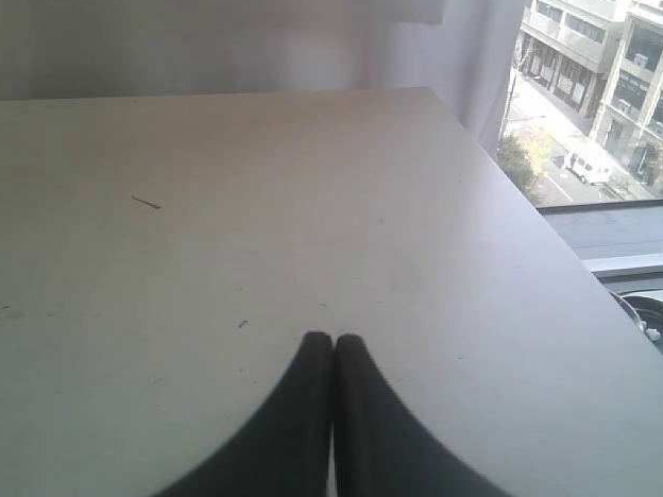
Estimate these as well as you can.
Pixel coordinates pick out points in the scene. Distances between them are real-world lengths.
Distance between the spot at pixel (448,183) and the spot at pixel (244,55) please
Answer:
360 mm.
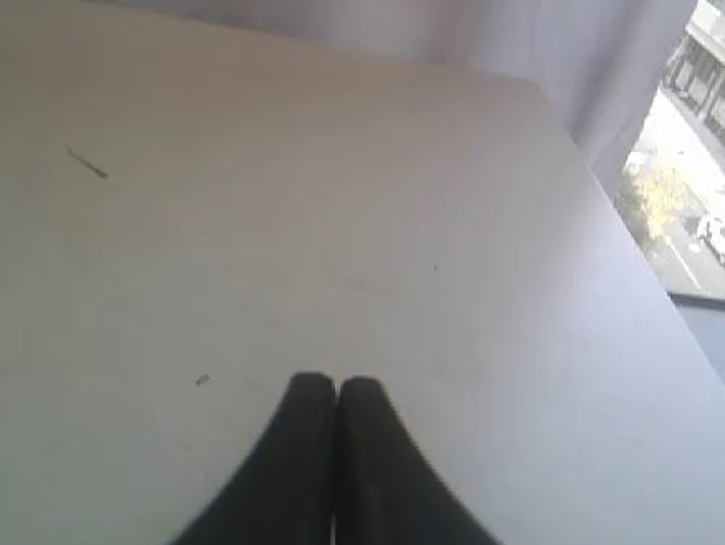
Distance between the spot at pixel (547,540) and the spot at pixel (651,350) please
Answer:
148 mm.
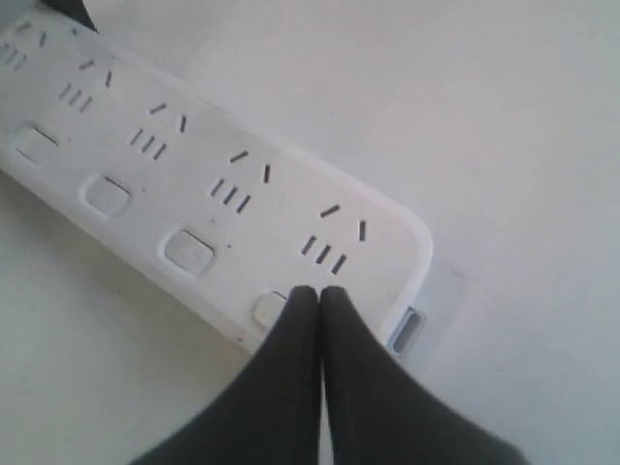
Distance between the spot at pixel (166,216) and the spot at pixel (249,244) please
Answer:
31 mm.
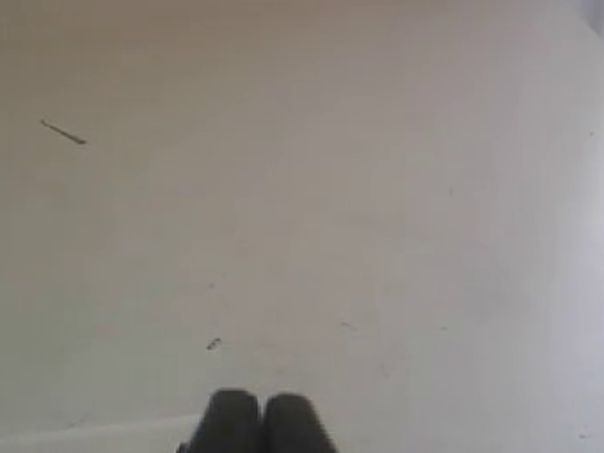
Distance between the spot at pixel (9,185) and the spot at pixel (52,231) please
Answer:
46 mm.
